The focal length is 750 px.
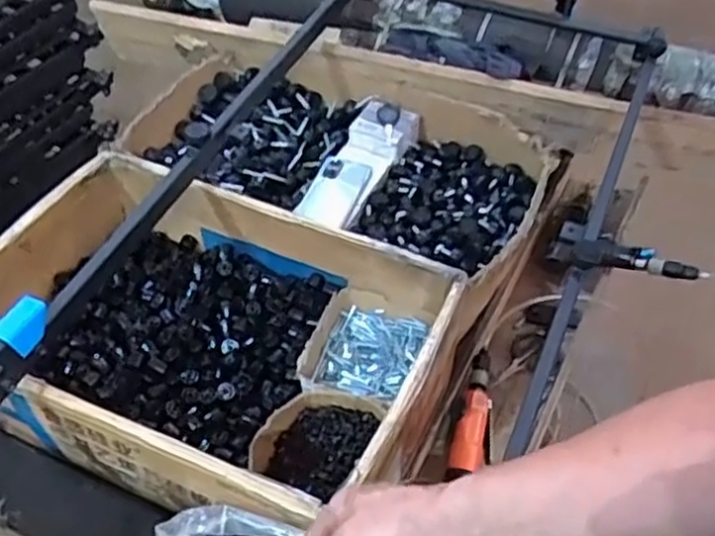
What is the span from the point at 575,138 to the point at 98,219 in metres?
0.734

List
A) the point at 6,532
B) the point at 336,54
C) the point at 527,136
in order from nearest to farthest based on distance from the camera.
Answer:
the point at 6,532, the point at 527,136, the point at 336,54

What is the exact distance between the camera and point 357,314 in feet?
3.234

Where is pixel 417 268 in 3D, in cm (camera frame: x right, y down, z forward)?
(7.2, 0.1, 89.8)

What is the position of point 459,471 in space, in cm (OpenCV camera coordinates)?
(12.5, 24.7, 89.0)

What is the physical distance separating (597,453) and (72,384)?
2.101 ft

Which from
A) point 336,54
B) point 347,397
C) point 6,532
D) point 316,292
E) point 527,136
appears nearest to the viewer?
point 6,532

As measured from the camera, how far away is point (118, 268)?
3.465 ft

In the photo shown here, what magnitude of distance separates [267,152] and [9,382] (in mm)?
621

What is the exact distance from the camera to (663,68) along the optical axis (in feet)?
3.671

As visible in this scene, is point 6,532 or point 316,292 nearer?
point 6,532

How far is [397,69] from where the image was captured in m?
1.191

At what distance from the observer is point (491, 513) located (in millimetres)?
512

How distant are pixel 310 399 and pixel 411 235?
0.321 meters

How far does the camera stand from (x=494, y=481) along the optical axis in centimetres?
51.5

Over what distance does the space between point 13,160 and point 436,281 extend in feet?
5.539

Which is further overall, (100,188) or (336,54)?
(336,54)

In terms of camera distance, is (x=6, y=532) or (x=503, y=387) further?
(x=503, y=387)

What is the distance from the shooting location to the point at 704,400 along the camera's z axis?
479 mm

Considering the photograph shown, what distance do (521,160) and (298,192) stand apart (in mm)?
350

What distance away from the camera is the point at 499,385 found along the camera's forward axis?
3.344 feet

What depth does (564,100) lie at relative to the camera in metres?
1.127

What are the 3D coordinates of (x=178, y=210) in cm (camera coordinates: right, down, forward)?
(-24.8, -7.9, 104.7)
